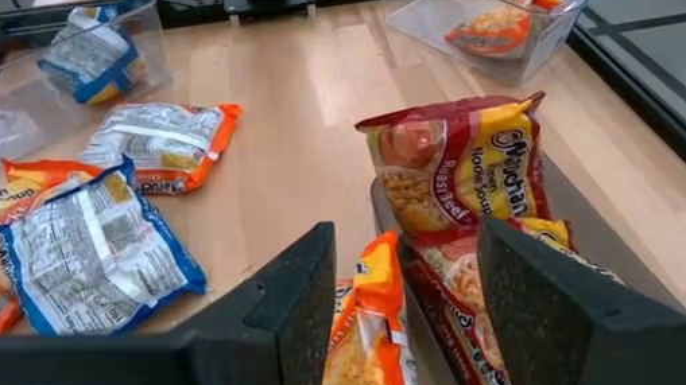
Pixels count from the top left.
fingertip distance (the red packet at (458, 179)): 198 millimeters
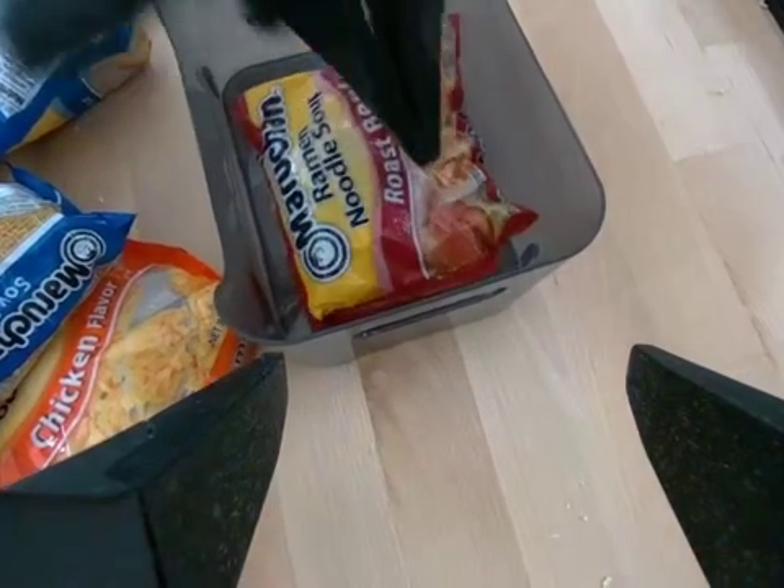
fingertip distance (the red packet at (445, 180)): 133 millimeters
